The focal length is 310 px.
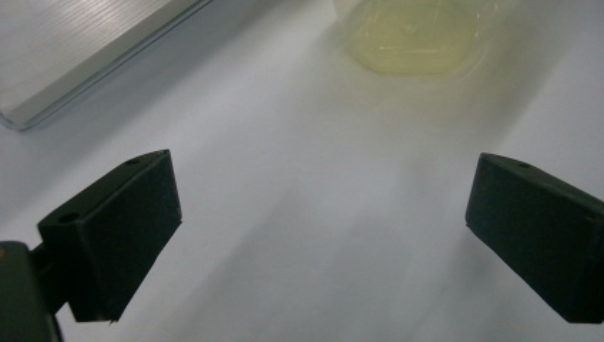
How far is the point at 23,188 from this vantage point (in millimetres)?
153

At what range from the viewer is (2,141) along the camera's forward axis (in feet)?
0.552

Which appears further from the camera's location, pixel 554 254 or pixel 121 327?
pixel 121 327

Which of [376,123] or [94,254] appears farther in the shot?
[376,123]

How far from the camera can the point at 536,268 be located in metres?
0.074

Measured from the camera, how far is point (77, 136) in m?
0.164

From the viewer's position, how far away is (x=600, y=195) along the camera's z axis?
121 millimetres

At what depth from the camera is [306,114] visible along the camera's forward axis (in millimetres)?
154

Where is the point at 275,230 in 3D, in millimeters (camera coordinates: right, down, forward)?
(-11, 25, 129)

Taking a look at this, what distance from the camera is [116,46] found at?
17.4 cm

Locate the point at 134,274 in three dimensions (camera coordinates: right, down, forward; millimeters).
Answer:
(-37, 22, 67)

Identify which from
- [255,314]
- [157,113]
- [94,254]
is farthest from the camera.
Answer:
[157,113]

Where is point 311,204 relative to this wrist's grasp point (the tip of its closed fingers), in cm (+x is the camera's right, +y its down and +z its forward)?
(-0.6, 1.2, 2.1)

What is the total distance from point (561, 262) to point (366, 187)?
0.074 meters

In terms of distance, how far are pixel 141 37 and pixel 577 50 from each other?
234mm

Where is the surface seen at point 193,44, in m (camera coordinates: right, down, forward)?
(-0.066, -0.076, 0.186)

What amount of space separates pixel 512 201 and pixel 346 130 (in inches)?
3.17

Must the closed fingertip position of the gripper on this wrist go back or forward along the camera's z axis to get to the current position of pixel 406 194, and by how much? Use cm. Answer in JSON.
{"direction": "forward", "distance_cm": 1.9}

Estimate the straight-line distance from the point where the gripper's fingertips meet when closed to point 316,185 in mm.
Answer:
25

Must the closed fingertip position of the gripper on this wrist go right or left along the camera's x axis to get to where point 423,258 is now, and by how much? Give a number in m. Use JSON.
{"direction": "right", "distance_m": 0.037}

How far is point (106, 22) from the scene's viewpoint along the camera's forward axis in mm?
180

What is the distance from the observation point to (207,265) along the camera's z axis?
0.412 feet

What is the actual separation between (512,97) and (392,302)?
0.112 m

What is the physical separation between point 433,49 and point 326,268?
0.418 ft

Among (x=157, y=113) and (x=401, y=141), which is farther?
(x=157, y=113)

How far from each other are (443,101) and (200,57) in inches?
5.35

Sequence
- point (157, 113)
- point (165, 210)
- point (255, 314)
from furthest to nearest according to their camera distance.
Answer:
point (157, 113) > point (255, 314) > point (165, 210)
